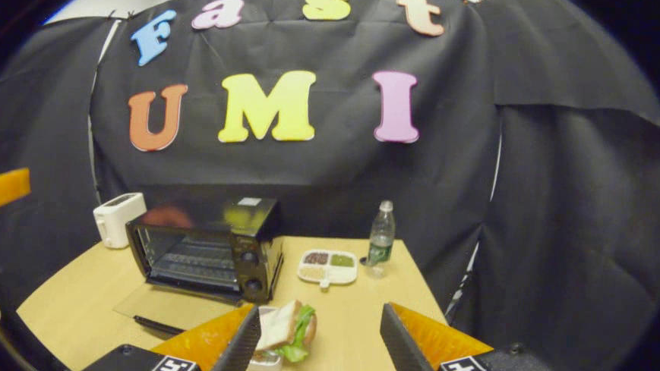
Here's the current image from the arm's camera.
the spot at pixel column 344, row 328 observed depth: 40 centimetres
the spot at pixel column 244, row 174 distance from viewpoint: 85 centimetres
front-most of the spot at pixel column 390, row 343, the spot at pixel column 194, row 105: The spot at pixel column 390, row 343
the spot at pixel column 115, row 263 depth value: 52 centimetres
sensor-to-spot at pixel column 318, row 119 distance: 82 centimetres
the spot at pixel column 436, row 212 distance to camera: 86 centimetres
the spot at pixel column 436, row 212 ↔ the spot at pixel column 115, row 263 distance: 116 centimetres
